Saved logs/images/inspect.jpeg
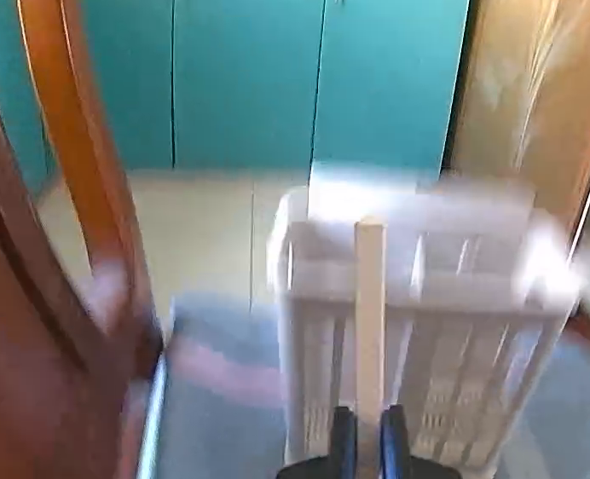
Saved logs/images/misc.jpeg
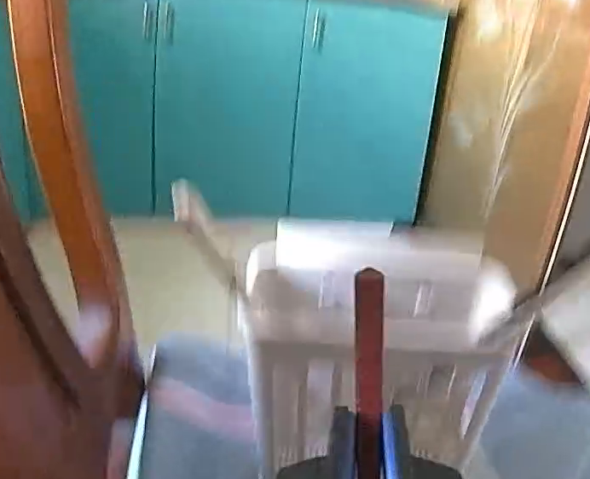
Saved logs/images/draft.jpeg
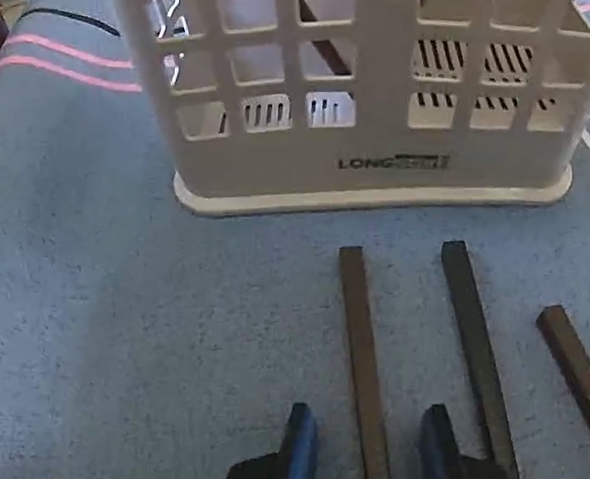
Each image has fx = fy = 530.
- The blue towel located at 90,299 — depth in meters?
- 0.15 meters.
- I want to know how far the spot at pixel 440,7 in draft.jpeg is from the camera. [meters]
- 0.11 meters.
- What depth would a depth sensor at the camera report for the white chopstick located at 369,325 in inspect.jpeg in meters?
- 0.13 meters.
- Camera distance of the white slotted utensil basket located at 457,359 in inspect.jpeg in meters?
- 0.24 meters.
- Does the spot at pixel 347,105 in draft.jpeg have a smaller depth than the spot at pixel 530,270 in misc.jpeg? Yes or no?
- Yes.
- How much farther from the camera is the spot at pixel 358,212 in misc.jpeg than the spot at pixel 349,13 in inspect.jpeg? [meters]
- 0.31 meters.
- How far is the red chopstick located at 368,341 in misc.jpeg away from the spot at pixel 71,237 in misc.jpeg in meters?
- 0.27 meters.
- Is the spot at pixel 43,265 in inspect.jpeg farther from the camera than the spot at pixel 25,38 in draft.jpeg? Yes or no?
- Yes.
